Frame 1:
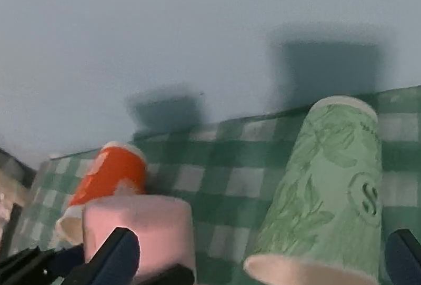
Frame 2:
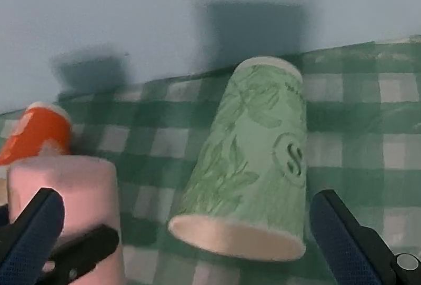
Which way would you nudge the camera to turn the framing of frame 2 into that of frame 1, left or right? Left
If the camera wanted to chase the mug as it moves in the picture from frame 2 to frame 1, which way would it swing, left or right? Right
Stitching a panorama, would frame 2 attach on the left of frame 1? No
